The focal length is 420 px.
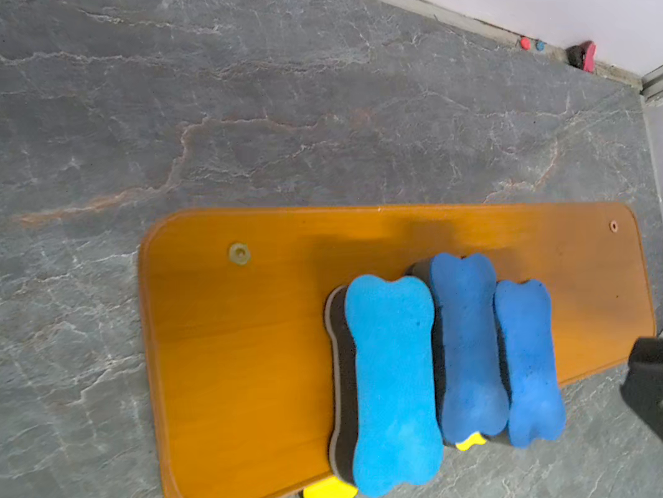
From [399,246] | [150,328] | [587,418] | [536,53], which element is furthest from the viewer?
[536,53]

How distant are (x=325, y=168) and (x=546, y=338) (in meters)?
0.212

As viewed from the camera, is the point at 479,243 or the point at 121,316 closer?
the point at 479,243

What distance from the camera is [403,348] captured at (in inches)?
5.87

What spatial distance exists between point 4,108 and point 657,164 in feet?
2.553

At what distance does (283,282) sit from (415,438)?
7.1 cm

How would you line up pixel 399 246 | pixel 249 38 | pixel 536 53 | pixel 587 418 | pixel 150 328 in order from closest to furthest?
pixel 150 328 < pixel 399 246 < pixel 249 38 < pixel 587 418 < pixel 536 53

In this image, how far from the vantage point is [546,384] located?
0.567 feet

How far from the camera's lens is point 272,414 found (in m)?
0.147

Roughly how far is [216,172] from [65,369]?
0.140m

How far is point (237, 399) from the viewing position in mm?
144

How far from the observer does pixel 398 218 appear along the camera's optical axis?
0.599 ft

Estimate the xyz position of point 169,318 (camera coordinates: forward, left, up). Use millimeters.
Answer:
(142, 50, -22)

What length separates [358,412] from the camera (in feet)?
0.453

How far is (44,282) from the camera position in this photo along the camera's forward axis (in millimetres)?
258

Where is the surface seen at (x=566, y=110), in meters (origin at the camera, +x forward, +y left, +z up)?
(0.483, -0.285, 0.156)

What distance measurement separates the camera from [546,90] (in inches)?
18.67

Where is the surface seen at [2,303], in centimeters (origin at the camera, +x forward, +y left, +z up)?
(24.9, 16.8, -2.9)

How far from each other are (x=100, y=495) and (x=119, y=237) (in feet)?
0.448

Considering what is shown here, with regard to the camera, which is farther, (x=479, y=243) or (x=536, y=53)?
(x=536, y=53)

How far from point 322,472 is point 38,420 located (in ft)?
0.576

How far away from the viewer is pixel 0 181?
262 millimetres

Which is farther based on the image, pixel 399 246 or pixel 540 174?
pixel 540 174
